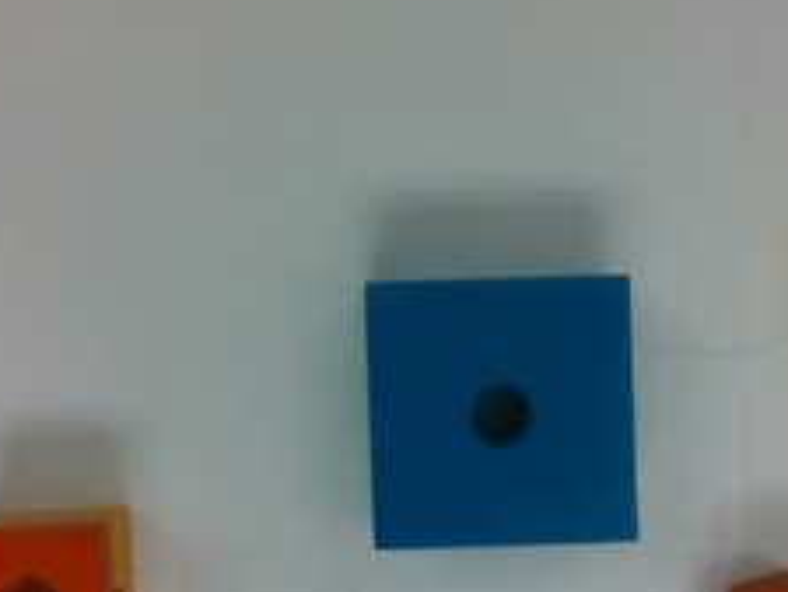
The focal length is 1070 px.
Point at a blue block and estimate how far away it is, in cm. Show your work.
Location: (499, 376)
Opposite edges: (497, 282), (506, 544)
Size in pixels = sqrt((506 - 497)^2 + (544 - 282)^2) = 262 px
Real size: about 6.9 cm
Depth = focal length * real size / size in pixels = 1070 * 6.9 / 262 = 28.2 cm
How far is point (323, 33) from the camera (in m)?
0.304
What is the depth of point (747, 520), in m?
0.310
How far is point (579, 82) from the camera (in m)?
0.305
